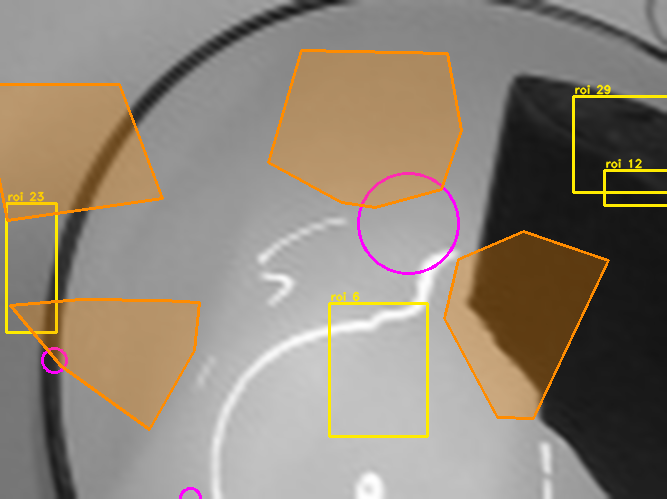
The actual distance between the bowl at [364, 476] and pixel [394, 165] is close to 0.050 metres.
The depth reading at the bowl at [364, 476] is 0.186 metres.
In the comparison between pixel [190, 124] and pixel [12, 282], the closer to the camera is pixel [190, 124].
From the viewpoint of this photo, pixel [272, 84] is 0.157 metres away.
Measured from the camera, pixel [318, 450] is 0.185 metres away.
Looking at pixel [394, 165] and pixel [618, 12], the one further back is pixel [618, 12].
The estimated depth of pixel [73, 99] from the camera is 0.209 metres.
